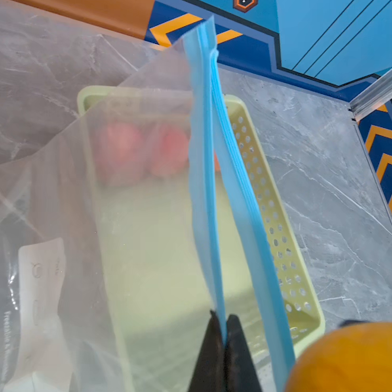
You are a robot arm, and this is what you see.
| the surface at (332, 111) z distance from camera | 23.9 inches |
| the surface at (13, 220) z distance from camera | 11.5 inches |
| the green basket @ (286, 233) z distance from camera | 12.7 inches |
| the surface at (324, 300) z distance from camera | 16.0 inches |
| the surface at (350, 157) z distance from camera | 22.5 inches |
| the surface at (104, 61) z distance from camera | 15.6 inches |
